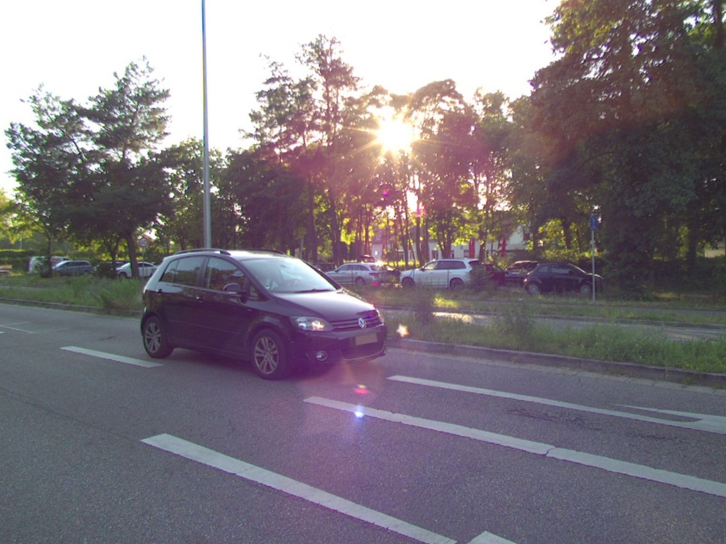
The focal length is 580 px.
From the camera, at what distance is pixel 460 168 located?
149ft

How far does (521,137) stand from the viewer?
42021 millimetres

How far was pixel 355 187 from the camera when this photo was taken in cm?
4597

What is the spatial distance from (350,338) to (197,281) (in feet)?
8.04

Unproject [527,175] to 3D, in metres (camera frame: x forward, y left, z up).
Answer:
(34.50, -9.83, 5.57)

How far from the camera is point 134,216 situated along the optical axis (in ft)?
133

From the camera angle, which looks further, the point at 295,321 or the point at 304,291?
the point at 304,291

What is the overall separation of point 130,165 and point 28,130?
6.87 meters

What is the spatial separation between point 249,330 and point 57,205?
37482 mm

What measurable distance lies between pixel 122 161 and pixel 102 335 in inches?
1246

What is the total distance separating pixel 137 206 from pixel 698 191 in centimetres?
3109

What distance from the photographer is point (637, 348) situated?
7.51m

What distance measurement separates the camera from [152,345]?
8719mm

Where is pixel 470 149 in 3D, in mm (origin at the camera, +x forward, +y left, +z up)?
(43859, -8138, 9048)

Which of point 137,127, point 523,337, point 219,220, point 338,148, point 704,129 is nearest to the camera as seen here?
point 523,337

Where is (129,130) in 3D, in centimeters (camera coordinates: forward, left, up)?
(3803, 1522, 898)

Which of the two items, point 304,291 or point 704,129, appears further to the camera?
point 704,129

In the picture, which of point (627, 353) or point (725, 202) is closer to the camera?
point (627, 353)

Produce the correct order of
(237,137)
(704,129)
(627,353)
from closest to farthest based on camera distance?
1. (627,353)
2. (704,129)
3. (237,137)

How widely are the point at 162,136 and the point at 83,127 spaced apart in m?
5.50

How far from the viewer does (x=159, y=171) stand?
43496 millimetres

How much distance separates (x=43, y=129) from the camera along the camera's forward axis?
40557 mm

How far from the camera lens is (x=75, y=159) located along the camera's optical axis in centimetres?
4012
